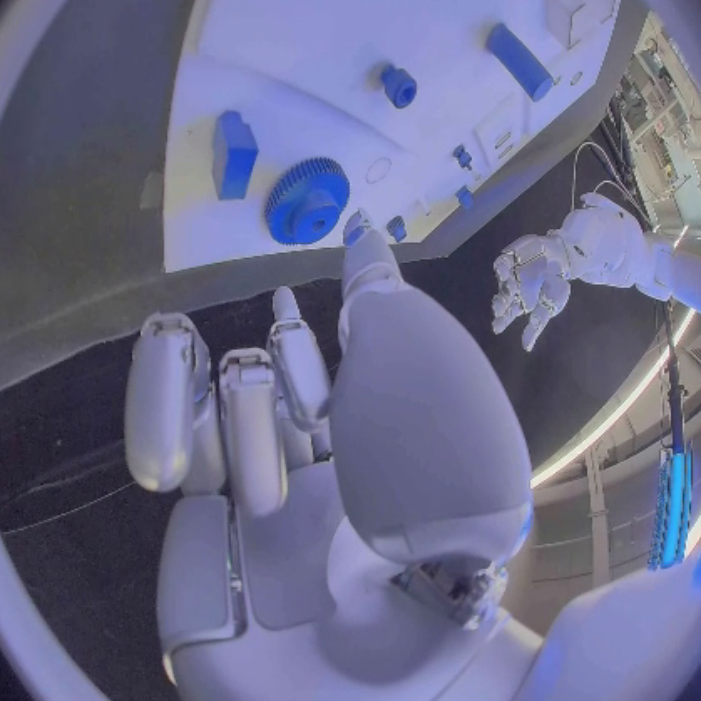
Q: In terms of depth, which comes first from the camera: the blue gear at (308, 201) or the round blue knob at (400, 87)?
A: The round blue knob
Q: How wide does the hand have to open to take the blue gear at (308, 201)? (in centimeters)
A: Approx. 4.5 cm
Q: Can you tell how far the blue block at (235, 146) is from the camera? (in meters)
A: Approx. 0.066 m
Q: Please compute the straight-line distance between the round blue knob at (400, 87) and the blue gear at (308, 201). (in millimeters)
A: Approx. 74 mm
